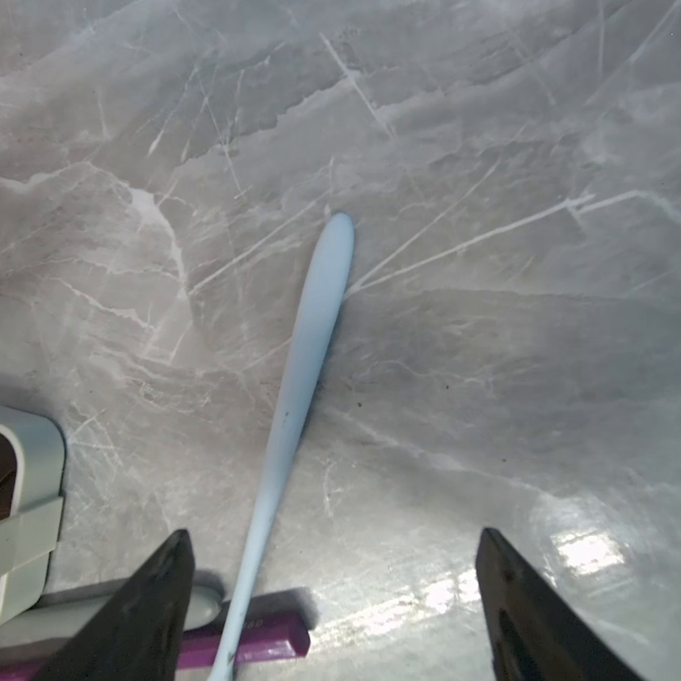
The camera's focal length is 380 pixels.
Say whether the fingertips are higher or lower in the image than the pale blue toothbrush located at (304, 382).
lower

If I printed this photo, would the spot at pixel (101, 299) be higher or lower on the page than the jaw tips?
higher

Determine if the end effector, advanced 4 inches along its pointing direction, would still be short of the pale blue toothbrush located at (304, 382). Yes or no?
no

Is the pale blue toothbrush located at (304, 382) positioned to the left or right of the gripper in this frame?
left

